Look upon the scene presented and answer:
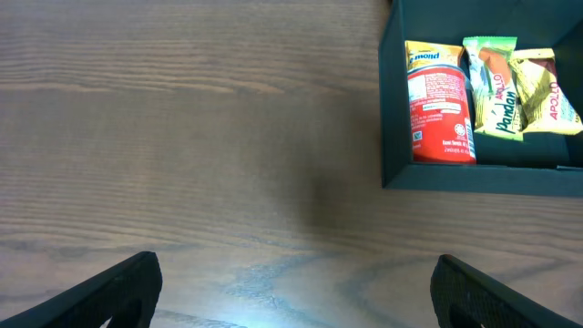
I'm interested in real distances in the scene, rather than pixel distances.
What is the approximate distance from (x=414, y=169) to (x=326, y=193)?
97 mm

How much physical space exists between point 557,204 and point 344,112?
235mm

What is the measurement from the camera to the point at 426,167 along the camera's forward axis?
24.0cm

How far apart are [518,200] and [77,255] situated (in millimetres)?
460

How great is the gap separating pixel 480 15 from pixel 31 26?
1.892 ft

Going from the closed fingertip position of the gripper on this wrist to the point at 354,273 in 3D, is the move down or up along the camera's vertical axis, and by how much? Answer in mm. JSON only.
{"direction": "down", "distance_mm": 72}

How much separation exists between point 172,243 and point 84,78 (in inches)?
9.94

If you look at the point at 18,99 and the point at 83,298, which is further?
the point at 18,99

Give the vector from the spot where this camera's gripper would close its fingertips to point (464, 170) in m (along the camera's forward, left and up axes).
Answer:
(0.148, -0.142, 0.028)

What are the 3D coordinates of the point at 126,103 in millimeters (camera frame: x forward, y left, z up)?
(363, 207, 75)

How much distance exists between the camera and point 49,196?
329 millimetres

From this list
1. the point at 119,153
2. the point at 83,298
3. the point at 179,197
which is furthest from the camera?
the point at 119,153

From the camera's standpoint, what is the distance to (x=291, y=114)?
0.346 meters

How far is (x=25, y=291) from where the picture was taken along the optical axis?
11.70 inches

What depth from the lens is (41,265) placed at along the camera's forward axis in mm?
305

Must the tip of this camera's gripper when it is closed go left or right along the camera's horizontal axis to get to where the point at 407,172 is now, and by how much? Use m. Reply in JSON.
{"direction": "right", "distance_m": 0.100}

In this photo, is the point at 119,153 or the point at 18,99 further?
the point at 18,99

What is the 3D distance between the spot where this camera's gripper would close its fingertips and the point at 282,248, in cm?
20.9

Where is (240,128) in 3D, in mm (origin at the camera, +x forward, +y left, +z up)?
(344, 61, 42)

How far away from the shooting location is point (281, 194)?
316 mm

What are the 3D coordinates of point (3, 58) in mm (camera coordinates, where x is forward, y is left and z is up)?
(397, 392, 143)

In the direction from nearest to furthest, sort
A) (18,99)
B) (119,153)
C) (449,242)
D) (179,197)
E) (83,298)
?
(83,298) < (449,242) < (179,197) < (119,153) < (18,99)

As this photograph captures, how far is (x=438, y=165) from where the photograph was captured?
9.36 inches

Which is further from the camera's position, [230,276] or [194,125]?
[194,125]

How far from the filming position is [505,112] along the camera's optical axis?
300 mm

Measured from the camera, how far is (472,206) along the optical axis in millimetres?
300

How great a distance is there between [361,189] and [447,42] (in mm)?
206
